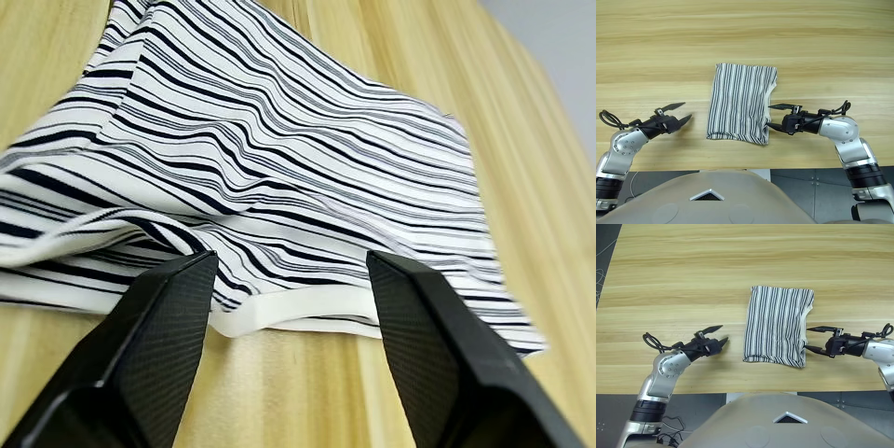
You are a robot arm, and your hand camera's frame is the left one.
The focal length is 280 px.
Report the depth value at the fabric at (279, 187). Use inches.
6.6 in

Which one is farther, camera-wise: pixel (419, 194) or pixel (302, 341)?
pixel (419, 194)

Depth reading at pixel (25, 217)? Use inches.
4.0 in

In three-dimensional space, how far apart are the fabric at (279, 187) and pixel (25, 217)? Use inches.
4.5 in

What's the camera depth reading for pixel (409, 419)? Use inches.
2.9 in

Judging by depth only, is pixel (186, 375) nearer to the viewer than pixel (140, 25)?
yes

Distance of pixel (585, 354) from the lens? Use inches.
11.0 in

